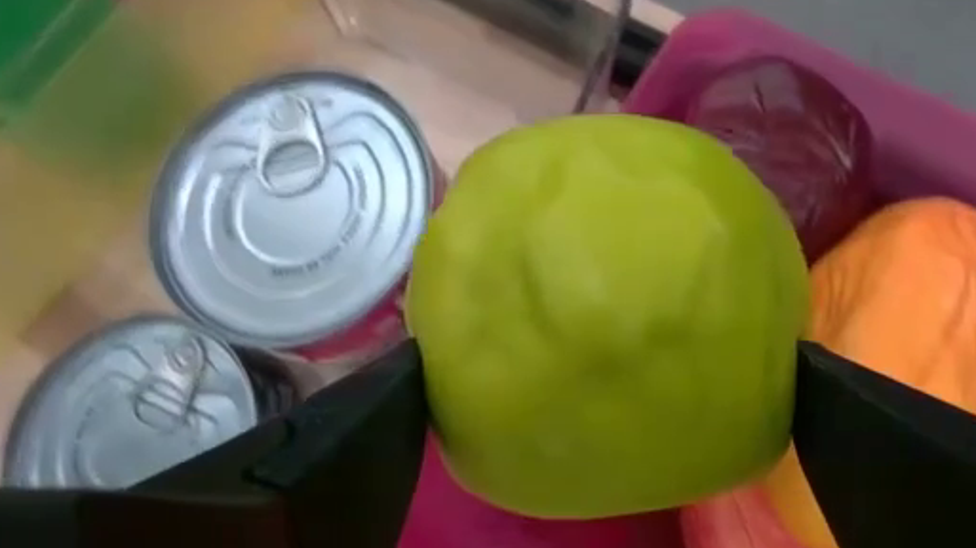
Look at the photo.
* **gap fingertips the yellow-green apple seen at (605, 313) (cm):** 3
